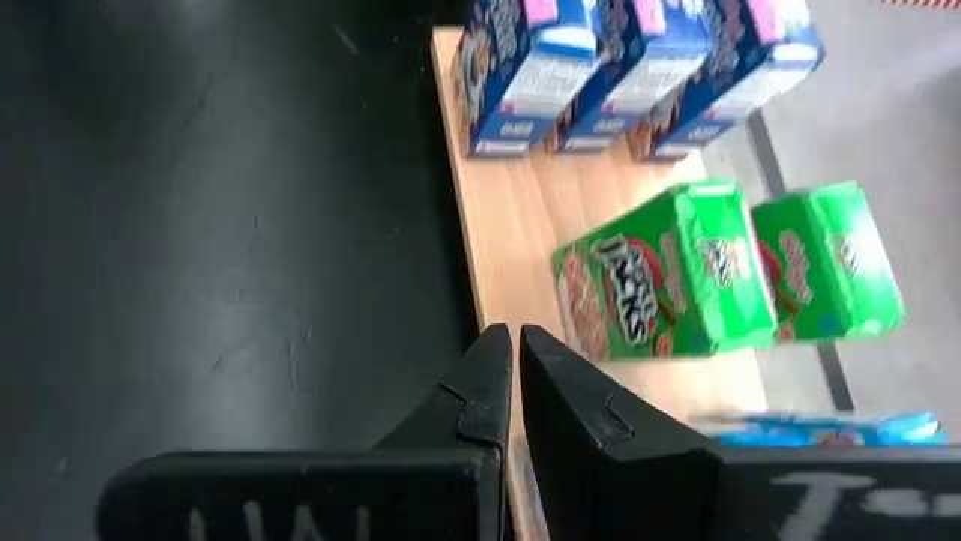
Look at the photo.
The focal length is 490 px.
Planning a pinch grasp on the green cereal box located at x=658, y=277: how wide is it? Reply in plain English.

Edge to edge, the green cereal box located at x=658, y=277 spans 7.1 cm.

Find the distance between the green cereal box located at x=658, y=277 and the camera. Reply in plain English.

The distance between the lens and the green cereal box located at x=658, y=277 is 23.0 cm.

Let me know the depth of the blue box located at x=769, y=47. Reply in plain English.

In camera coordinates, the blue box located at x=769, y=47 has a depth of 24.6 cm.

